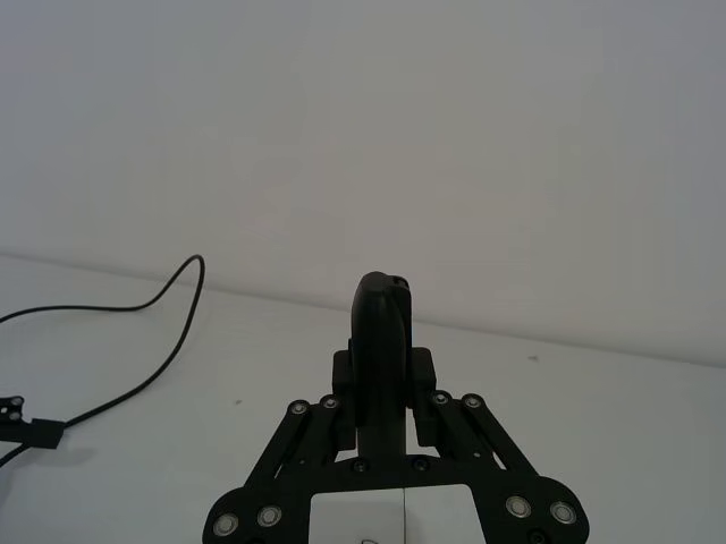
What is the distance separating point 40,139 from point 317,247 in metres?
0.379

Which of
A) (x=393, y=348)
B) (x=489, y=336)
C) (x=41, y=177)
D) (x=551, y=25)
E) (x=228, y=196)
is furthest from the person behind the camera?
(x=41, y=177)

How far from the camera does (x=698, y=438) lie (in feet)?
1.115

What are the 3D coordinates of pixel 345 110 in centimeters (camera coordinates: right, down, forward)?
(-2.0, -16.2, 44.4)

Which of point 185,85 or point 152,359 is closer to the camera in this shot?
point 152,359

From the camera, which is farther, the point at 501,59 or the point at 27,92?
the point at 27,92

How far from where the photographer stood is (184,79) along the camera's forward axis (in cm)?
47.3

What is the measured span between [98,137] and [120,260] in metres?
0.163

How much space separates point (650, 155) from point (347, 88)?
284 millimetres

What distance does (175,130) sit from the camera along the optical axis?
0.501 metres

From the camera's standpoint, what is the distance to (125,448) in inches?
12.21

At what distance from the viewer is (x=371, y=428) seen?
156 mm

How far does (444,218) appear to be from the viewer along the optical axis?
1.525 ft

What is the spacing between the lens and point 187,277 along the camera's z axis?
57.2 centimetres

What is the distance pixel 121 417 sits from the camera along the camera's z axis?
13.18 inches

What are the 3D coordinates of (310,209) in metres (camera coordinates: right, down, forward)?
(-0.061, -0.071, 0.499)

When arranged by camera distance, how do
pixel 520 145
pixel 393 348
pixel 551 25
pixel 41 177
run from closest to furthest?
1. pixel 393 348
2. pixel 551 25
3. pixel 520 145
4. pixel 41 177

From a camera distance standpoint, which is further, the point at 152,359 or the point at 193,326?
the point at 193,326

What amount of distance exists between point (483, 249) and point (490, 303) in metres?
0.063

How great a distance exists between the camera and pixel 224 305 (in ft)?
1.603

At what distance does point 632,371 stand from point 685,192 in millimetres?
169

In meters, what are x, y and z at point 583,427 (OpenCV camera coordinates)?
(0.171, 0.122, 0.347)

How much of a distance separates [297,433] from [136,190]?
51.2cm
